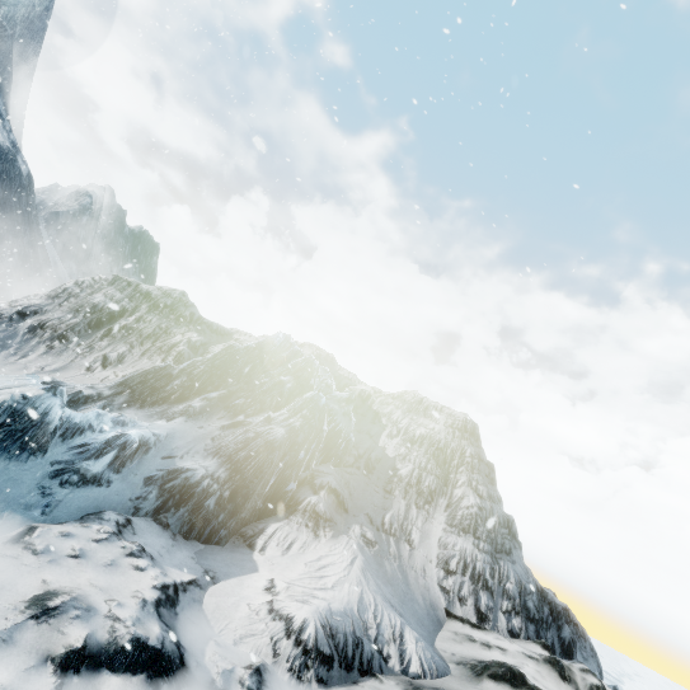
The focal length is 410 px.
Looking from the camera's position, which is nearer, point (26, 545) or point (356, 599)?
point (26, 545)

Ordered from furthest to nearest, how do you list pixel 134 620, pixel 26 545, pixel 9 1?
pixel 9 1 → pixel 26 545 → pixel 134 620

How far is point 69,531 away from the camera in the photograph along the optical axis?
5.60m

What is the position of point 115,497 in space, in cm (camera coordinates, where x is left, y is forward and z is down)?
(402, 697, 267)

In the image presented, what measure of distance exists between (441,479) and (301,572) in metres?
5.65

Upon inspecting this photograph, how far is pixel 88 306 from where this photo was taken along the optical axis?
14.8m

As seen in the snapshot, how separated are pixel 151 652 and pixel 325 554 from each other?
441 cm

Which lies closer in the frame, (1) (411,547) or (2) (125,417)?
(2) (125,417)

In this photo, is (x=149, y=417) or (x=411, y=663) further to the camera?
(x=149, y=417)

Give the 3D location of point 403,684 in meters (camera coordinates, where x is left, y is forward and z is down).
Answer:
(-0.83, 5.84, 4.88)

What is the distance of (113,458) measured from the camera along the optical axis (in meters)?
7.30

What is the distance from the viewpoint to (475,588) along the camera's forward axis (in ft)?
31.2

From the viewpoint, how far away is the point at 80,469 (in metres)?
6.78

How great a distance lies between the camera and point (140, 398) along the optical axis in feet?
34.2

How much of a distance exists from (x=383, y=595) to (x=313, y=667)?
2607 millimetres

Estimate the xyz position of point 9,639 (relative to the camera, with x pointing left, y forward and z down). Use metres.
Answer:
(3.14, 3.70, 2.76)

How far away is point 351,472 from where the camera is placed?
1136 centimetres

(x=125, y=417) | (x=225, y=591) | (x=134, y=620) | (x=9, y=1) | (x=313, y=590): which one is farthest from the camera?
(x=9, y=1)

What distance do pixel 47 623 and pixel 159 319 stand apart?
1307cm

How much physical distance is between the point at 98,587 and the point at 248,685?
84.4 inches

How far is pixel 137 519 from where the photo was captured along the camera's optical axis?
705 cm

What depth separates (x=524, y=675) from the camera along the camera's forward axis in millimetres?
6541

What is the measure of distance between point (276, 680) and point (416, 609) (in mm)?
4105
